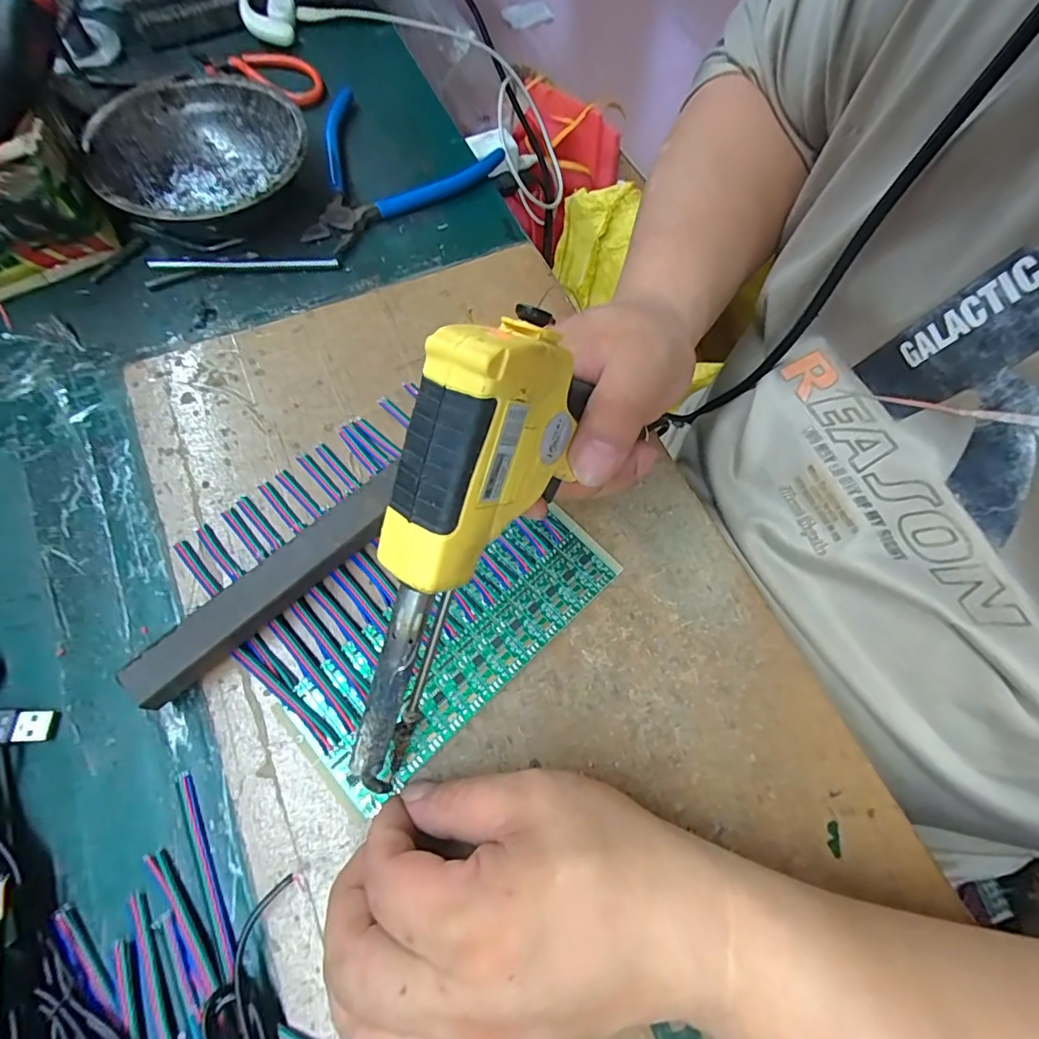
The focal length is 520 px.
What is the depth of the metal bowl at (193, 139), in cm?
33.4
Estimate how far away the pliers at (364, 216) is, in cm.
36.8
